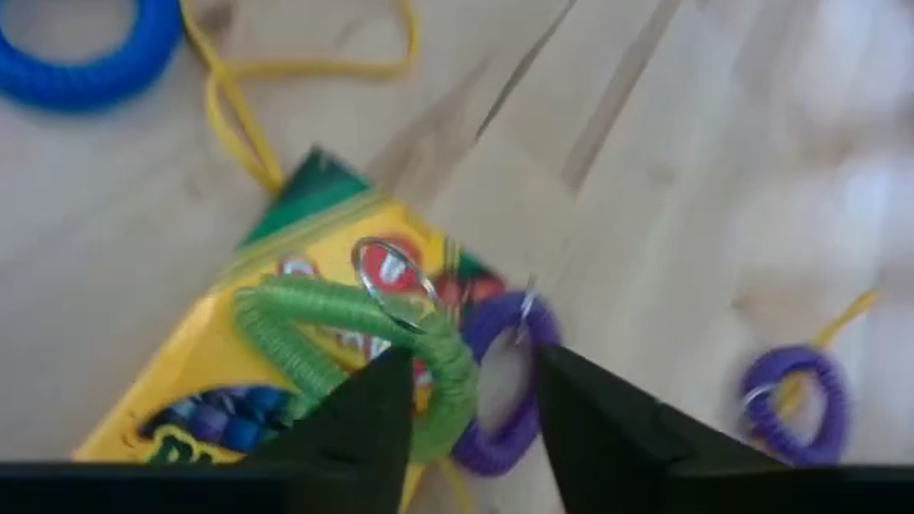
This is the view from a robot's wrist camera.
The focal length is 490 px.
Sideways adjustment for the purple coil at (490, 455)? right: 0.7 centimetres
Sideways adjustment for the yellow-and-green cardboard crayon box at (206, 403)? left: 6.1 centimetres
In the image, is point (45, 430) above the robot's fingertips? no
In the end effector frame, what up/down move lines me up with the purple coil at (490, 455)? down: 4.2 centimetres
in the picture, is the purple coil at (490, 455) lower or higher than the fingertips lower
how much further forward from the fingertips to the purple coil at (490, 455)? 1.8 centimetres
